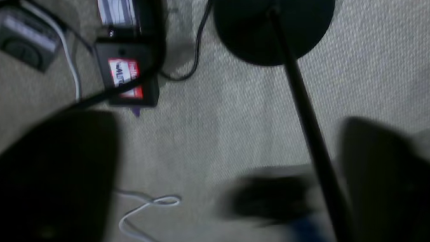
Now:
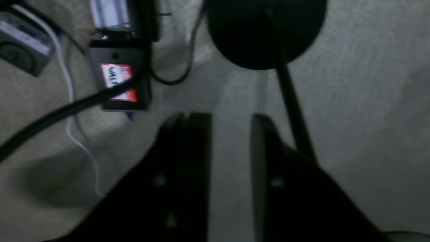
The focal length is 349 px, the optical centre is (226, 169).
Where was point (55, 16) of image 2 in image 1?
[61, 13]
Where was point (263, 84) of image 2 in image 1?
[270, 81]
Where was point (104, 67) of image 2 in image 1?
[111, 63]
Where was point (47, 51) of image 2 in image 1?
[53, 47]
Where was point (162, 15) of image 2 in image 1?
[169, 12]
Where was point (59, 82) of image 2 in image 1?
[65, 78]
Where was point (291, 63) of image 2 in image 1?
[299, 60]
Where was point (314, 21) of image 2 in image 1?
[322, 18]
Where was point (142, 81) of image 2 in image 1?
[149, 77]
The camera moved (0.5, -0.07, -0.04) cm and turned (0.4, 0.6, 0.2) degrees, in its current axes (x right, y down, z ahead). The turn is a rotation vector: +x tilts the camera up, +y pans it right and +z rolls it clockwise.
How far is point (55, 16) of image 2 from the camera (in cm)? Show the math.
Match in image 1: (61, 13)
Lens distortion: small
Without the rotation = (61, 13) rotated by (-0.4, -0.6, -0.2) degrees = (56, 16)
Disparity in x = 56 - 55 = 1 px, too small to triangulate
Depth by eye: about 64.1 cm
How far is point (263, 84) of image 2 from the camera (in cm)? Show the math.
Match in image 1: (270, 81)
Lens distortion: small
Without the rotation = (270, 81) rotated by (-0.4, -0.6, -0.2) degrees = (266, 84)
Disparity in x = 266 - 263 = 3 px, too small to triangulate
Depth by eye: about 76.3 cm
